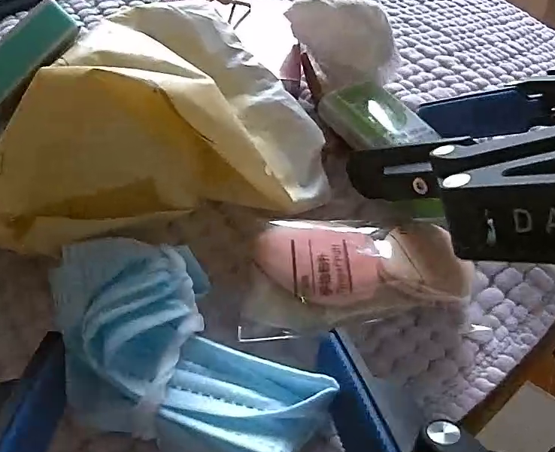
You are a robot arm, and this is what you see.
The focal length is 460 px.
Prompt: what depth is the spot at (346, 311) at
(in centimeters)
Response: I'd say 12.7 cm.

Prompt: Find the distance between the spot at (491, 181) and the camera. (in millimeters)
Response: The camera is 103 mm from the spot at (491, 181).

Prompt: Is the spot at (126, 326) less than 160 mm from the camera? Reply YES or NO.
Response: YES

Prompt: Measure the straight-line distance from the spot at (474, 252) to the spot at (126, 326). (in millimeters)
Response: Approximately 85 mm.

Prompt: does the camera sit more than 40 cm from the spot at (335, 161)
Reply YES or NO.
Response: NO

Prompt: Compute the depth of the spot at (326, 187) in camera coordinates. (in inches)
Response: 5.8 in.

